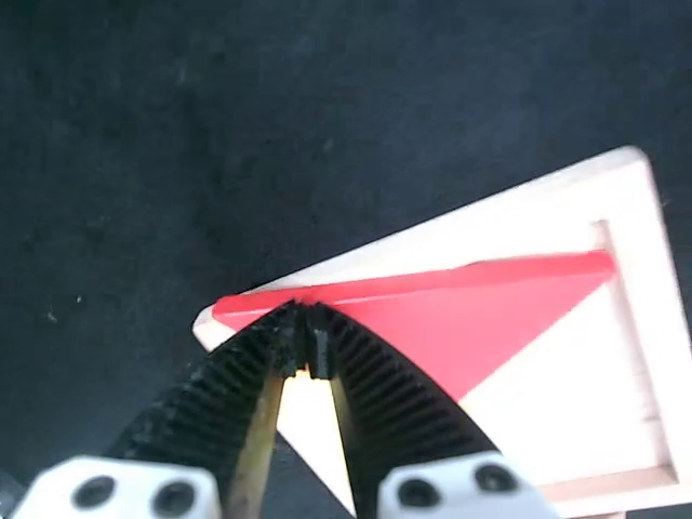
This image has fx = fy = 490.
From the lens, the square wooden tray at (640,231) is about 110 mm away.
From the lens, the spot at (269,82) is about 100 mm away.
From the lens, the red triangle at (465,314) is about 125 mm away.
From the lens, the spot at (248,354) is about 108 mm away.
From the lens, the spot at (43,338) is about 158 mm away.
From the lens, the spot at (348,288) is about 127 mm away.
